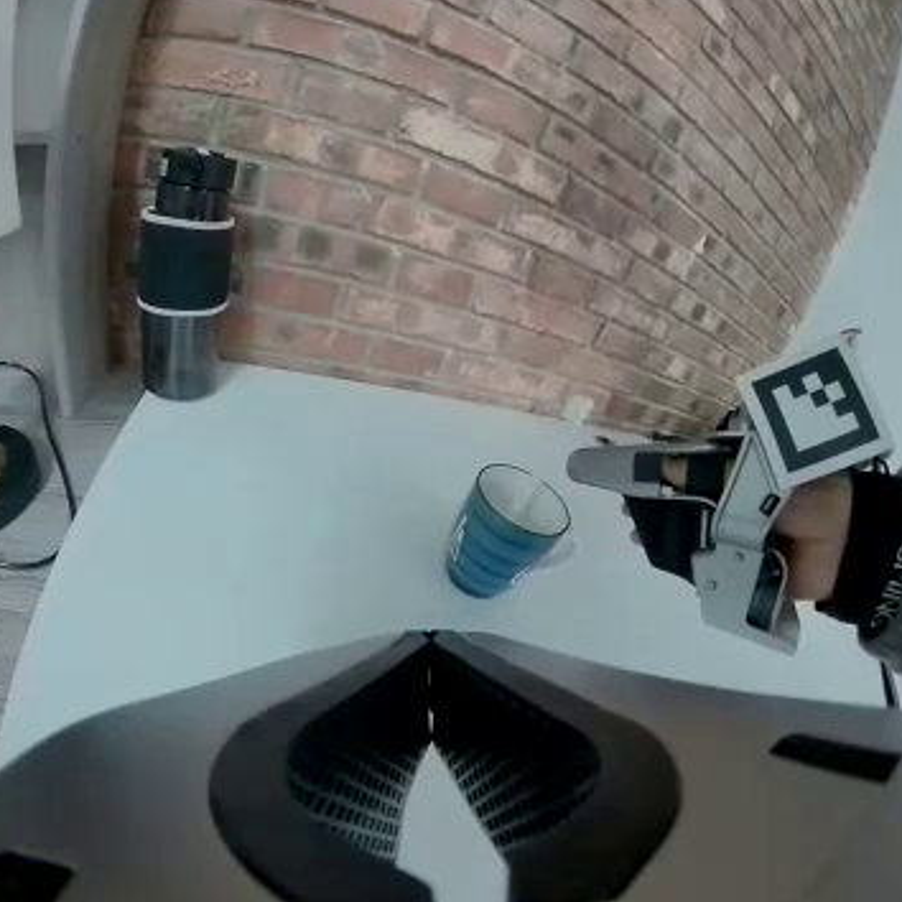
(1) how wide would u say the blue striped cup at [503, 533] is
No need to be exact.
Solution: Close to 7cm.
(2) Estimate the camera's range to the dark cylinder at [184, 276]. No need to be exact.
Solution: Looks like 30cm.
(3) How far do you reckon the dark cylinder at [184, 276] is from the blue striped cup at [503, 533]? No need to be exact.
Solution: My estimate is 35cm.
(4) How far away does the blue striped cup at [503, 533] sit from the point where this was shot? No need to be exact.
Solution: That's 25cm.
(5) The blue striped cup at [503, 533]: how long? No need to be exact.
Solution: Around 11cm, longest side.
